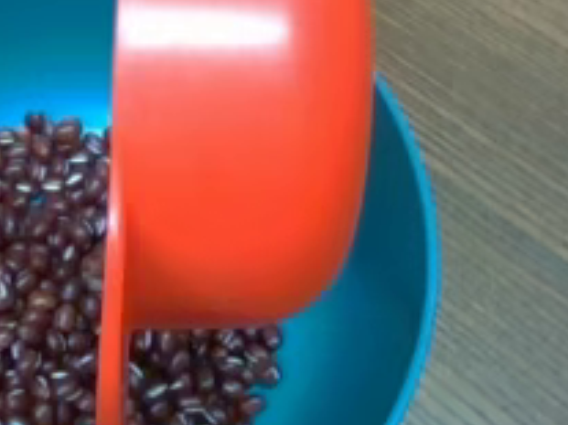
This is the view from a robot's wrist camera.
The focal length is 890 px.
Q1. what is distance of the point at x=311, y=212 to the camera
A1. It's roughly 10.1 cm from the lens.

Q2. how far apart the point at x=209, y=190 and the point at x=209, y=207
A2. approx 0.2 cm

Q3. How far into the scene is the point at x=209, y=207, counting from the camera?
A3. Depth: 9.6 cm.

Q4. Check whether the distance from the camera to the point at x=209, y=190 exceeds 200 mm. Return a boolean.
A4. false

